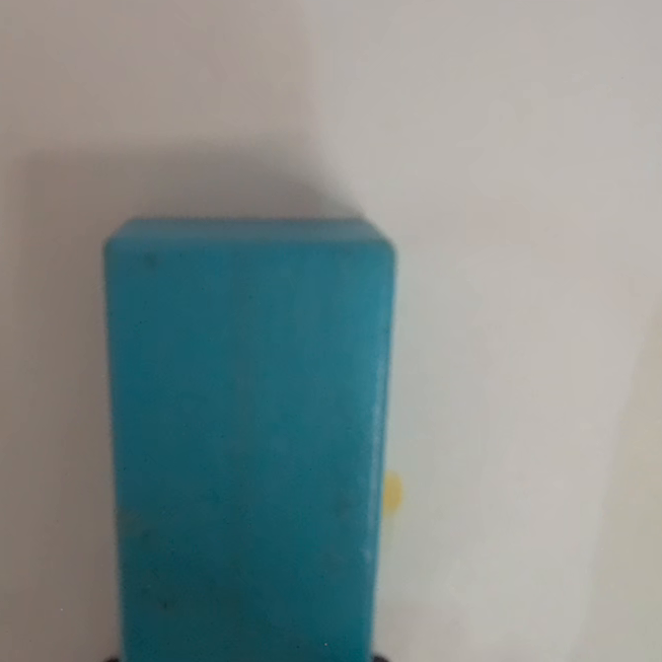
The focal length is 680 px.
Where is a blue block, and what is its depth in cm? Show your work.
Position in the image: (247, 305)
Edge pixels: (121, 580), (374, 580)
Size in pixels = 374 − 121 = 253 px
True size ≈ 3.0 cm
Distance = focal length × true size / size in pixels = 680 × 3.0 / 253 = 8.1 cm
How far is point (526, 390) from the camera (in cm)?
8.7
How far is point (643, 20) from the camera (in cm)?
7.7
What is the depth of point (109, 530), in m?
0.090
